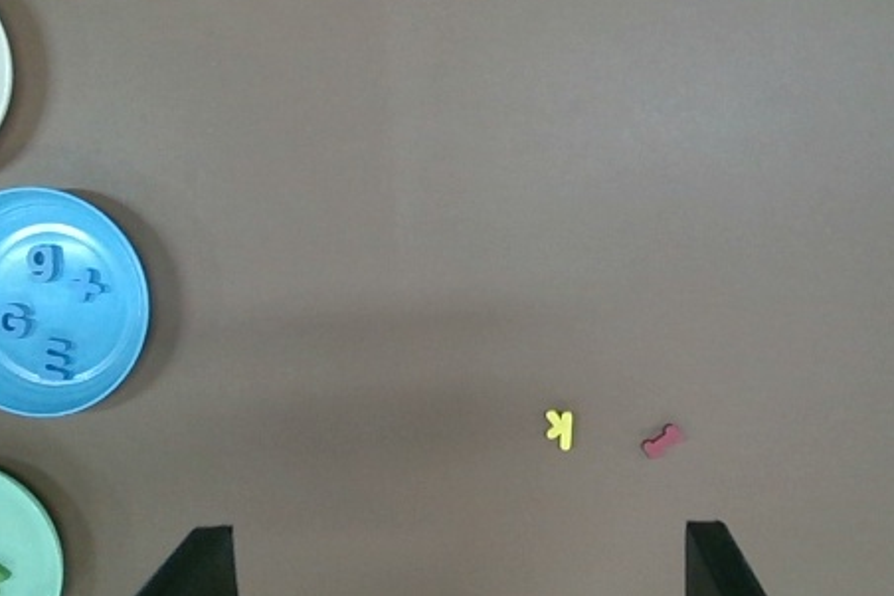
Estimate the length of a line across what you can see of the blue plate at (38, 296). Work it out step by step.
Physical size: about 19.7 cm
Edges: (37, 189), (37, 416)
Apparent size = 416 - 189 = 227 px
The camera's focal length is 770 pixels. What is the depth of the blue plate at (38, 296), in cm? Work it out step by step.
Depth = focal length * physical size / apparent size = 770 * 19.7 / 227 = 66.8 cm
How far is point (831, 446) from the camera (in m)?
0.648
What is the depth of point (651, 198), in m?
0.638
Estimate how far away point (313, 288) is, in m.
0.658
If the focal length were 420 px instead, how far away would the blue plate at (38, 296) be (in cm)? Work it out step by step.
Depth = focal length * physical size / apparent size = 420 * 19.7 / 227 = 36.4 cm
